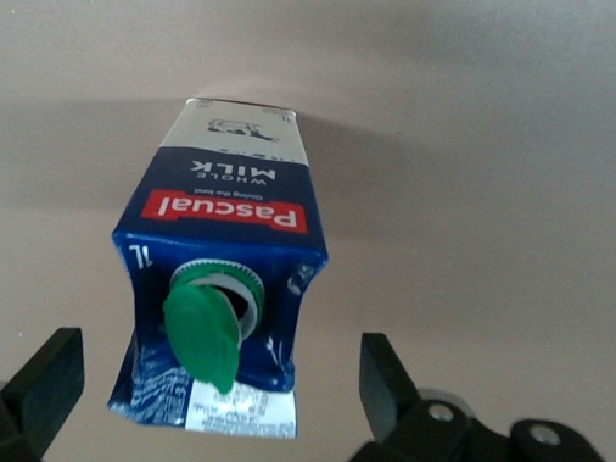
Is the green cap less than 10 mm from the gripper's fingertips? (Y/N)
N
